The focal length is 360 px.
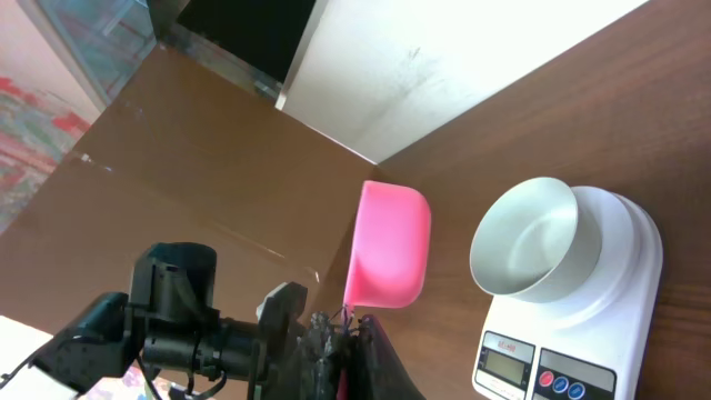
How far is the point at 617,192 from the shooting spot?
357 millimetres

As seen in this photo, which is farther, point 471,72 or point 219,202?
point 219,202

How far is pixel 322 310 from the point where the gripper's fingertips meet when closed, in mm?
903

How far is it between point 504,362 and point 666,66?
1.169ft

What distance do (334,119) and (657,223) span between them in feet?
2.806

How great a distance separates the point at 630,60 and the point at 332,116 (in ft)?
2.432

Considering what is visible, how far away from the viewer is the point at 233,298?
0.993 meters

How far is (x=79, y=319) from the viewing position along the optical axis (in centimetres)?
33.4

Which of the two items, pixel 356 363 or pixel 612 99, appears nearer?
pixel 356 363

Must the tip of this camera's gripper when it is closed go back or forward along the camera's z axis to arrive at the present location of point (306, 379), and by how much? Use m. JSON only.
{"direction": "back", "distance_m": 0.034}

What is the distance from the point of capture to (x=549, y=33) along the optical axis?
55.1cm

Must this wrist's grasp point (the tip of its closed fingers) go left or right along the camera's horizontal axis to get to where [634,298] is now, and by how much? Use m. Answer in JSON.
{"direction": "right", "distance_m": 0.216}

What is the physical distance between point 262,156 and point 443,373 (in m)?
0.827

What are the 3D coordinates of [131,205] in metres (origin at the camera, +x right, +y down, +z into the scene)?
(-0.583, 0.014, 0.946)

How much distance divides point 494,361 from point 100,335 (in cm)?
37.8

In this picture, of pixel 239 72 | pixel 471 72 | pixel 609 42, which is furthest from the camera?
pixel 239 72

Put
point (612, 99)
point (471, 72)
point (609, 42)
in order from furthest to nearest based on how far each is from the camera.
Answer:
point (471, 72) → point (609, 42) → point (612, 99)

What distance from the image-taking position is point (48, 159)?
7.051 ft

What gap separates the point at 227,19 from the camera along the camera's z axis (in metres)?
0.991

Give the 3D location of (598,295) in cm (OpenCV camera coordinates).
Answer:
(19.6, 7.6, 28.4)

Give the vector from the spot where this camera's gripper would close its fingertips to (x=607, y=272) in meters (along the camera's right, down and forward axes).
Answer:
(0.204, 0.024, 0.191)

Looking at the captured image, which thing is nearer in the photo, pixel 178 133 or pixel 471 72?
pixel 471 72

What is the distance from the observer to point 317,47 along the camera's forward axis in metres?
0.812

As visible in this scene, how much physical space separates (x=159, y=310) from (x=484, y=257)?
0.325 meters

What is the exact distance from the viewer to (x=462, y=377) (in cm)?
41.8

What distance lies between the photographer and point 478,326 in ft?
1.431

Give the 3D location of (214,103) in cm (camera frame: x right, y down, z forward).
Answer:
(-41.0, -28.5, 107.2)
